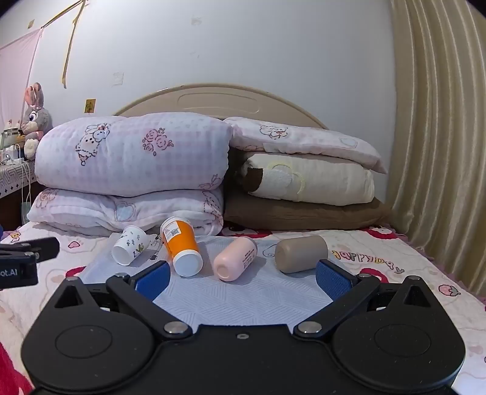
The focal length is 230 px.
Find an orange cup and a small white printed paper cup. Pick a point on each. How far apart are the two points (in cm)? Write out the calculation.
Orange cup: pixel (176, 229), depth: about 48.2 cm
Small white printed paper cup: pixel (132, 242), depth: about 45.8 cm
Difference across the image: about 10.2 cm
Depth difference = 48.2 - 45.8 = 2.4 cm
Total distance = sqrt(difference across the image^2 + depth difference^2) = sqrt(10.2^2 + 2.4^2) = 10.5 cm
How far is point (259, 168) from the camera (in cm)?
68.1
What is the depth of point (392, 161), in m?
1.167
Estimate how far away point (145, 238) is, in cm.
49.8
